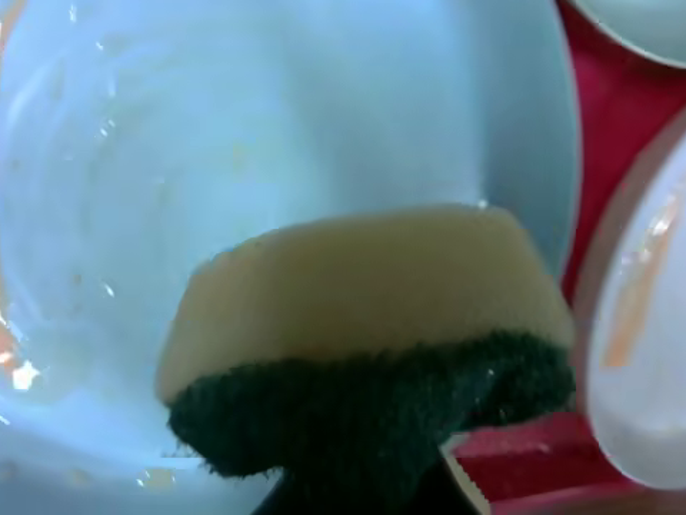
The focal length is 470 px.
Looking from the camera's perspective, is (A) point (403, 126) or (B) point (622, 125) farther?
(B) point (622, 125)

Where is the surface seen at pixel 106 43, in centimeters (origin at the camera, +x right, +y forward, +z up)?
(-5.3, 10.8, 4.8)

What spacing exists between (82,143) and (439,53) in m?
0.096

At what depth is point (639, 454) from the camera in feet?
0.717

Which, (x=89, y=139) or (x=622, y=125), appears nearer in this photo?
(x=89, y=139)

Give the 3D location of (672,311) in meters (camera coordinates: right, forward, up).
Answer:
(0.147, 0.197, -0.024)

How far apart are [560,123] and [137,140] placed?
12.7cm

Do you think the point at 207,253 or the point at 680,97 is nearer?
the point at 207,253

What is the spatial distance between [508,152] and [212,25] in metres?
0.094

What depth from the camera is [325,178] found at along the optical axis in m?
0.132

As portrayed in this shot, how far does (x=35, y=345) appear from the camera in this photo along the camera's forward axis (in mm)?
122

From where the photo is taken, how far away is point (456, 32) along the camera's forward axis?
0.130 meters

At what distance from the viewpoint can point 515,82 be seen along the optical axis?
140 millimetres

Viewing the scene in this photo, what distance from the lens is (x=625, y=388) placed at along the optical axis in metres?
0.203

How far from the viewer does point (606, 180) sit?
16.3cm

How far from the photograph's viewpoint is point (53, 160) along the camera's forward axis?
11.1 cm

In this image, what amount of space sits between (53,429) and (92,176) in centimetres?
7.1
